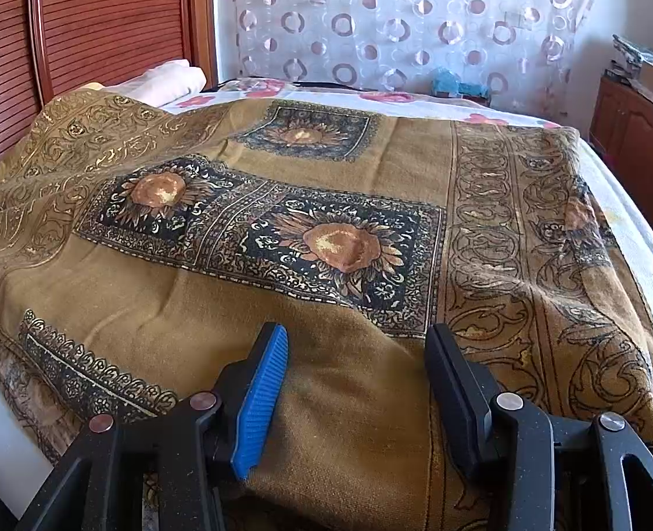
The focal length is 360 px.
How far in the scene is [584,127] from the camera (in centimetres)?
160.6

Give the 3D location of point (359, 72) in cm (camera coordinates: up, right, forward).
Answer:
(112.2, 17.6, 188.3)

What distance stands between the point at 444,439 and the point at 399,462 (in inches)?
0.56

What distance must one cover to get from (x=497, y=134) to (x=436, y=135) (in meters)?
0.052

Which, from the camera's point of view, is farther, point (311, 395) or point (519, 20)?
point (519, 20)

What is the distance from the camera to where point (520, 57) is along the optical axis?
59.30 inches

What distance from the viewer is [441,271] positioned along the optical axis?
0.150 meters

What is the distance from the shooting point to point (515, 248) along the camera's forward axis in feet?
0.517

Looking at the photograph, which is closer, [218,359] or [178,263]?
[218,359]

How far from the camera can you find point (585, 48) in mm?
1320

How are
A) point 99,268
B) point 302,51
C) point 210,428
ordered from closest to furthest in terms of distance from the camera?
1. point 210,428
2. point 99,268
3. point 302,51

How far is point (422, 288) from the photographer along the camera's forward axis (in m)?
0.144

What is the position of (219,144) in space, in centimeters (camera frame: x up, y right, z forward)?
(8.8, -8.0, 24.7)

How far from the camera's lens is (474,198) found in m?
0.191

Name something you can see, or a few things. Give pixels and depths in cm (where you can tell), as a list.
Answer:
- slatted wooden wardrobe (10,23)
- golden-brown patterned cloth (301,174): 21.1 cm

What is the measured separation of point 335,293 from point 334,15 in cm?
211.6

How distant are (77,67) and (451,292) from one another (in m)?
1.141

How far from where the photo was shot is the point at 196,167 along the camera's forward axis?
0.203 m
